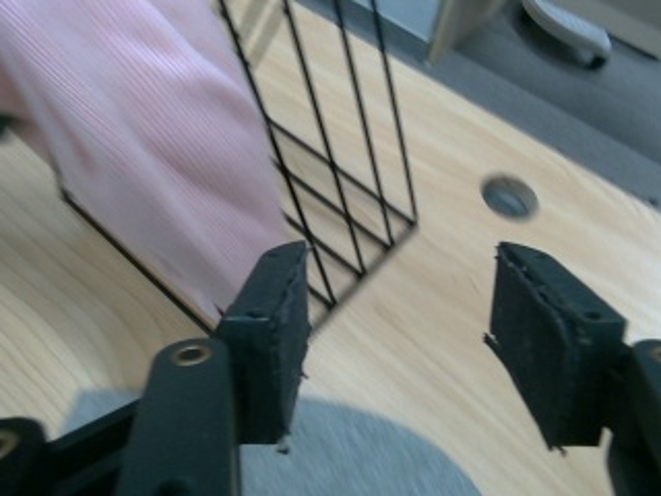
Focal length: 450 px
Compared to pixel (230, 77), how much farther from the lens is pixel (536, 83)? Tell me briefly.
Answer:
Behind pixel (230, 77), at a greater camera distance, sits pixel (536, 83), by 129.3 cm.
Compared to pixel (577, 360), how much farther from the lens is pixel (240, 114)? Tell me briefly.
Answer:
Behind pixel (577, 360), at a greater camera distance, sits pixel (240, 114), by 9.8 cm.
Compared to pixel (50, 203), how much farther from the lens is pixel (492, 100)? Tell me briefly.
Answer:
Behind pixel (50, 203), at a greater camera distance, sits pixel (492, 100), by 107.6 cm.
